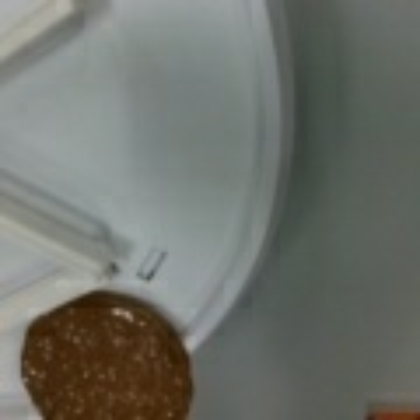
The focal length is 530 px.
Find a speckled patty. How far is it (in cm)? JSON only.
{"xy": [103, 355], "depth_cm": 21.3}
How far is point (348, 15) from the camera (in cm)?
23.8
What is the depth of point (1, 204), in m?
0.179
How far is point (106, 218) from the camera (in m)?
0.191
